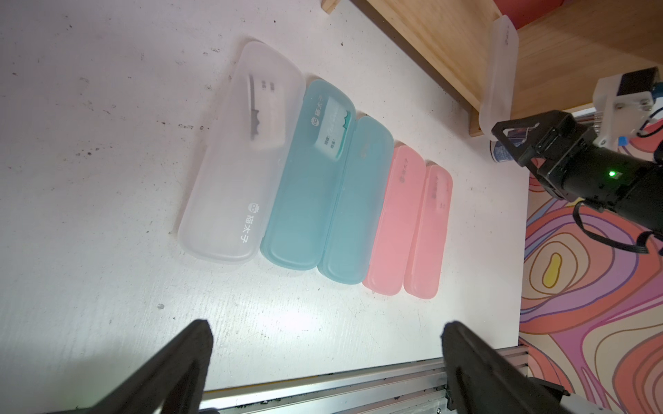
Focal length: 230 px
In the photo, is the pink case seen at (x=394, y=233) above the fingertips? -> Yes.
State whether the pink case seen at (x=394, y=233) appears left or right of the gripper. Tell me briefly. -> From what I can see, right.
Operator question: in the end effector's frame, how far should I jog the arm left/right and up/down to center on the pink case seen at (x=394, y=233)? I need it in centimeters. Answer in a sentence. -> It's 9.7 centimetres right and 11.6 centimetres down in the gripper's frame.
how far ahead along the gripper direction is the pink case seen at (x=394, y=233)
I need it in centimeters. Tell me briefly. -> Still 24.2 centimetres.
